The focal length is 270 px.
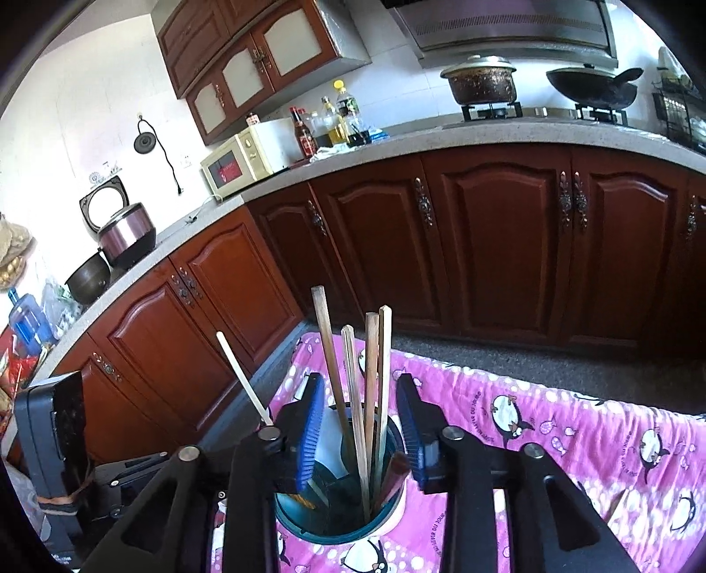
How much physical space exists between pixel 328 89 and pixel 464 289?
1.184 metres

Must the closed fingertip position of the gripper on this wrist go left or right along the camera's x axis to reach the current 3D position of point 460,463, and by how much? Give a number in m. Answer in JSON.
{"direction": "right", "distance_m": 0.028}

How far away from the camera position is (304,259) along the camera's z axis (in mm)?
1127

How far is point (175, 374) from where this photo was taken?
2.874 feet

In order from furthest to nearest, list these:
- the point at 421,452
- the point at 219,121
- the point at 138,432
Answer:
the point at 219,121 > the point at 138,432 > the point at 421,452

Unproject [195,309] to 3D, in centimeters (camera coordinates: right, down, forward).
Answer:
(-62.7, -1.6, 93.3)

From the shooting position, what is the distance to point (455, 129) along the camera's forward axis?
0.511m

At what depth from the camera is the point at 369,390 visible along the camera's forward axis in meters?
0.173

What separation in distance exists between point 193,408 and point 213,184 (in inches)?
47.74

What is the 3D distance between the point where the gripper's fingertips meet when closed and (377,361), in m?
0.045

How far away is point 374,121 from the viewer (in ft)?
3.503

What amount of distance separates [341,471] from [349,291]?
930 mm

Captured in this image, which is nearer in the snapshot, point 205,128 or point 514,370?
point 514,370

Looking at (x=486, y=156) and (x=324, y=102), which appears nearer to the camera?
(x=486, y=156)

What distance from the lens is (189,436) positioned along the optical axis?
0.925 meters

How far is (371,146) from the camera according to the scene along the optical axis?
648 mm

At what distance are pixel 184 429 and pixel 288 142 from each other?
1454 millimetres

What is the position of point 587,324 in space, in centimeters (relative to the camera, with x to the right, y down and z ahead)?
(74.3, 3.5, 63.7)

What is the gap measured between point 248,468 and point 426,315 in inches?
38.97

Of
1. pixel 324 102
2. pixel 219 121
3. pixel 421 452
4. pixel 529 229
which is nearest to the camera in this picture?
pixel 421 452

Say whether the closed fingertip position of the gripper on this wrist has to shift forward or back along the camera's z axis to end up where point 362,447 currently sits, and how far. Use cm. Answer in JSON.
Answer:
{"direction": "forward", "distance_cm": 5.1}

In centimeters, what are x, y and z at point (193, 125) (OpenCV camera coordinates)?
(-101.4, -117.2, 116.4)

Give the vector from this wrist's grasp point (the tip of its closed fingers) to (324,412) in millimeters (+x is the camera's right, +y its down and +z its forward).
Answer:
(-28, 49, 96)

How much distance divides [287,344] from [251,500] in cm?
136.8

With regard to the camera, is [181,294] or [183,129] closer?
[181,294]

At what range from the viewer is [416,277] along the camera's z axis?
35.71 inches

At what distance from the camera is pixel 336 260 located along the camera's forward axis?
3.404 ft
